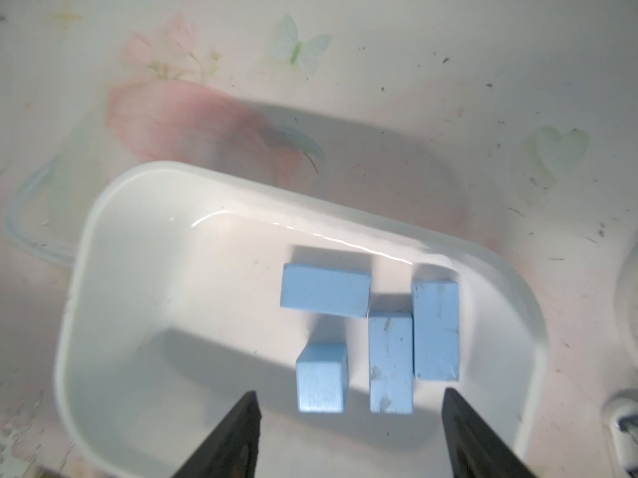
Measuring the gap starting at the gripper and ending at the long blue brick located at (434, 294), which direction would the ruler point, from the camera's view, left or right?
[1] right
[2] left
1
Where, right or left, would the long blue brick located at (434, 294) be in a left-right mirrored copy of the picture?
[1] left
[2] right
1
